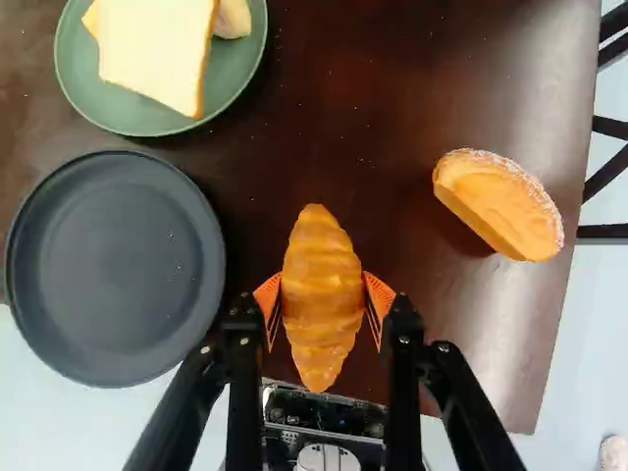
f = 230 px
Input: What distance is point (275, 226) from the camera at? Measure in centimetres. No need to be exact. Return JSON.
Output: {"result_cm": 26}
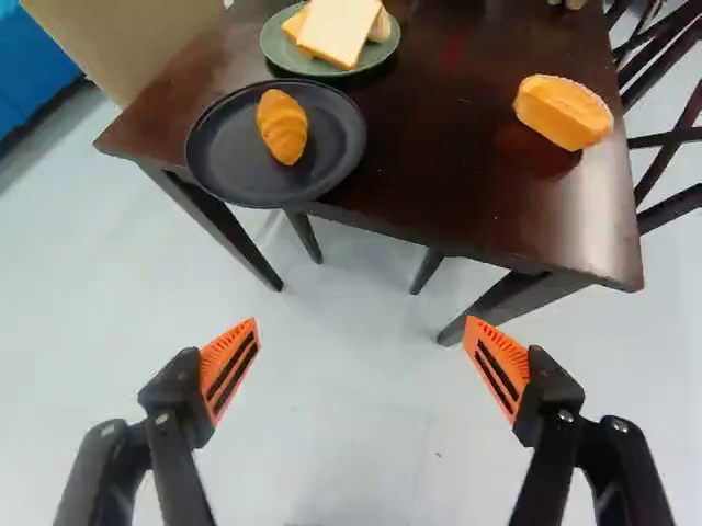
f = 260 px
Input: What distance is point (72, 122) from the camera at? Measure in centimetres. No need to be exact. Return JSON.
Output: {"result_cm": 151}
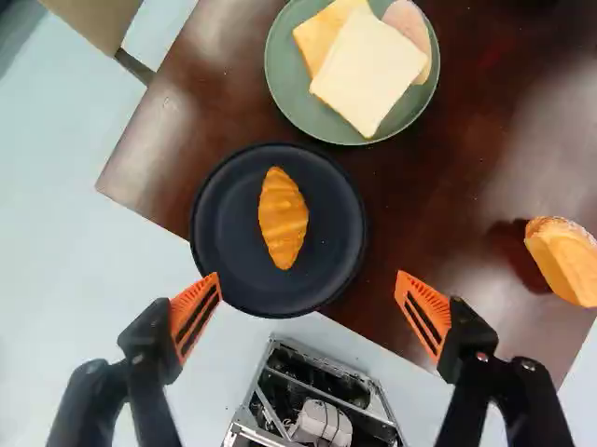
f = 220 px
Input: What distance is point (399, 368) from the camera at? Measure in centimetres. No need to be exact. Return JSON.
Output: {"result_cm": 103}
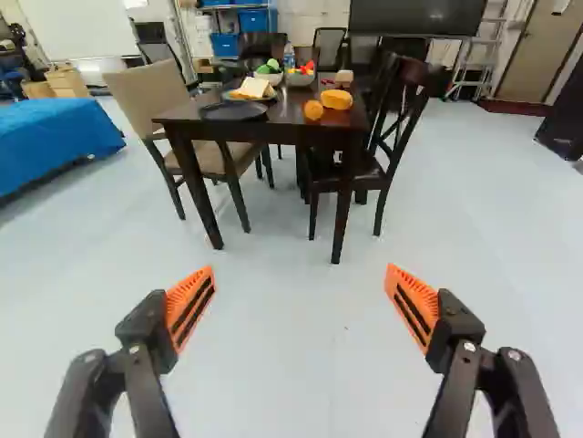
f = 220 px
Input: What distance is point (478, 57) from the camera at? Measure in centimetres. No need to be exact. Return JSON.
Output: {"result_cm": 352}
